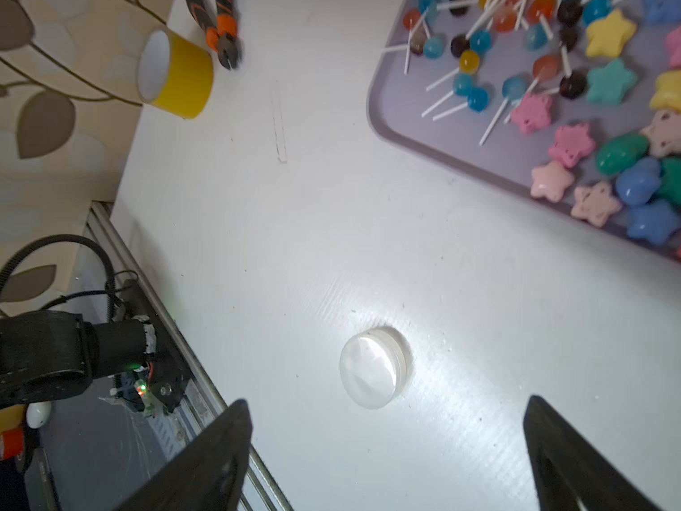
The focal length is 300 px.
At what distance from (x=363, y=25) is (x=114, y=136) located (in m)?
0.522

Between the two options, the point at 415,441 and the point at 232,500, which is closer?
the point at 232,500

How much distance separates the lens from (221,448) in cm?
8.7

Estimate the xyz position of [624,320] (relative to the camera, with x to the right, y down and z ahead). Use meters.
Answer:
(0.160, 0.035, 0.151)

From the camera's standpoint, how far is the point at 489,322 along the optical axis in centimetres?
19.5

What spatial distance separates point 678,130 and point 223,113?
0.418 m

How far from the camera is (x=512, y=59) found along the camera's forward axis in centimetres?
18.2

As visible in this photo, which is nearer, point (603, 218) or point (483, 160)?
point (603, 218)

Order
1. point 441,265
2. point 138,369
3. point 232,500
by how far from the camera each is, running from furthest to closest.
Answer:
point 138,369 > point 441,265 > point 232,500

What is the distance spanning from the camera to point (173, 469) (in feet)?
0.245

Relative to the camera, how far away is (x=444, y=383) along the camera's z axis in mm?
214

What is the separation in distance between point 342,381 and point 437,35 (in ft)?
0.865

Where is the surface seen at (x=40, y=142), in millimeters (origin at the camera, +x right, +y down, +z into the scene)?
(-462, -165, 531)

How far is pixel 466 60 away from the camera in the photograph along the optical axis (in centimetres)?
19.5

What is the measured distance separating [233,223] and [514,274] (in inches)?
11.93

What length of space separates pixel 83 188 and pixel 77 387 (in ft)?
1.177

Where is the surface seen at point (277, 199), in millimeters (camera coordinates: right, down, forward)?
(-63, -55, 324)

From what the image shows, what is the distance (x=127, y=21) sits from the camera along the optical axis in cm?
51.1

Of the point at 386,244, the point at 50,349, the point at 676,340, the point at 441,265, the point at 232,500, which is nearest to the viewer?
the point at 232,500

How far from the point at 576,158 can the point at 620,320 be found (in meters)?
0.089

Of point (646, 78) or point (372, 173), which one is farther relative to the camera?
point (372, 173)

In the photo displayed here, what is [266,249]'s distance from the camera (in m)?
0.333

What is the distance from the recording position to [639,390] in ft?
0.482
